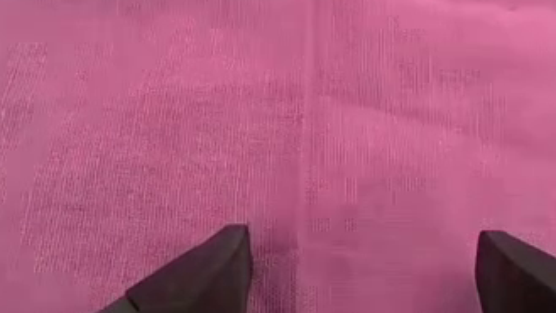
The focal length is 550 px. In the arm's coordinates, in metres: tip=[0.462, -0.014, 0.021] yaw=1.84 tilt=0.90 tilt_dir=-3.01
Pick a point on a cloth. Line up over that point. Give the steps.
Cloth: at (377, 53)
Where the gripper would land: (353, 266)
Error right in the image ≈ 0.005 m
Error up in the image ≈ 0.051 m
Image right, in the arm's axes = (cos(yaw), sin(yaw)) = (cos(1.84), sin(1.84)) = (-0.266, 0.964)
Image up, in the arm's axes = (-sin(yaw), cos(yaw)) = (-0.964, -0.266)
Move = error right × image right + error up × image up = 0.005 × (-0.266, 0.964) + 0.051 × (-0.964, -0.266) = (-0.050, -0.009) m
New position = tip + move = (0.462, -0.014) + (-0.050, -0.009) = (0.412, -0.023) m
Distance to move = √((-0.050)² + (-0.009)²) = 0.051 m
Lined up before the move (within 0.02 m)? 0.051 ≥ 0.02, so no
